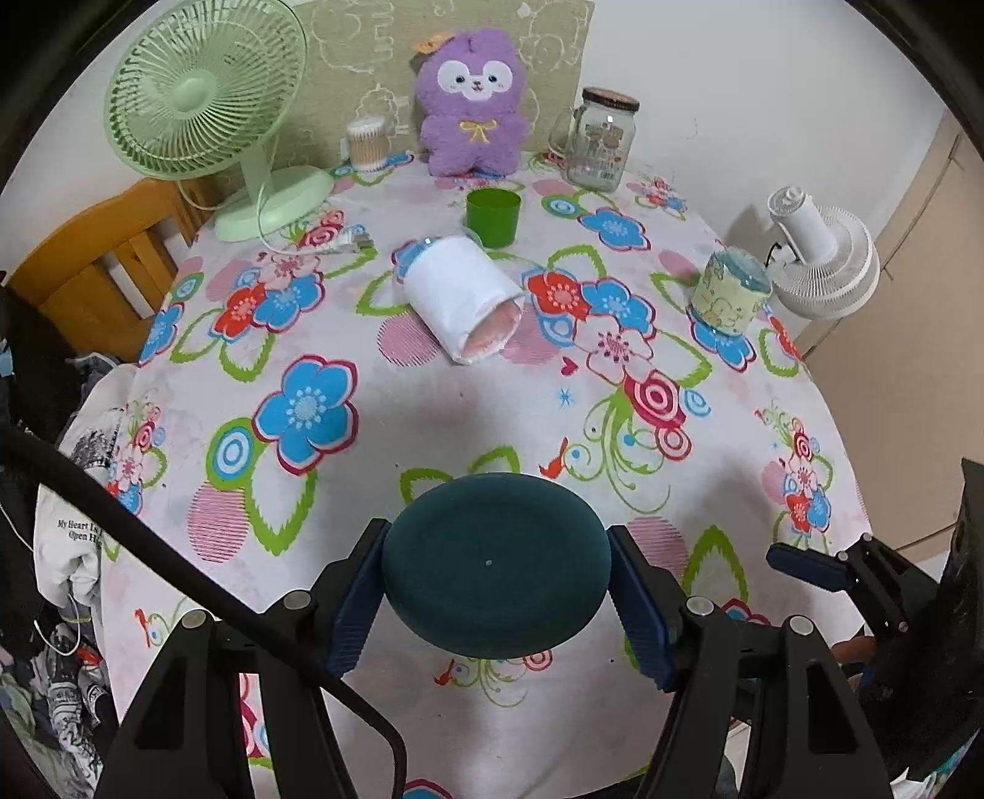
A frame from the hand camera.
Is a gripper opening of 4 inches too small to fit around the white paper-wrapped cup at x=456, y=287?

No.

camera frame: the location of the green cup at x=493, y=209 relative to the white paper-wrapped cup at x=456, y=287, as left/right, up/down, forward/back distances?

0.9 inches right, 4.2 inches up and 2.8 inches forward.

